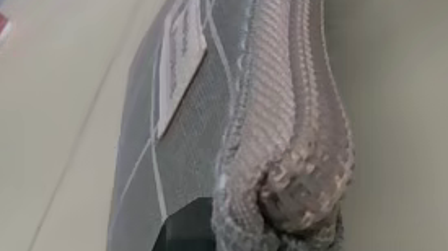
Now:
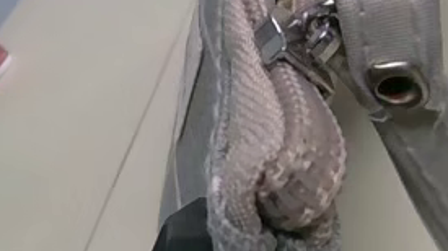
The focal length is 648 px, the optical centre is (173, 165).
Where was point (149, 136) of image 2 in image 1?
[126, 72]
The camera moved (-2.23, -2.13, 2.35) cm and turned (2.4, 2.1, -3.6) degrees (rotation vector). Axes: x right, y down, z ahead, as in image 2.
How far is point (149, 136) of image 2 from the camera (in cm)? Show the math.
Same point in image 1: (126, 72)
Lens distortion: small
Without the rotation = (126, 72) rotated by (-2.4, -2.1, 3.6) degrees = (107, 96)
Parallax in x = 107 - 149 = -42 px
Pixels from centre = 107 - 173 = -66 px
Depth = (focal length * move right - pixels from centre * move ahead) / parallax = (648 * (-2.23) - (-66) * 2.35) / (-42) = (-1445.04 - (-155.1)) / (-42) = -1289.94 / (-42) = 30.7 cm
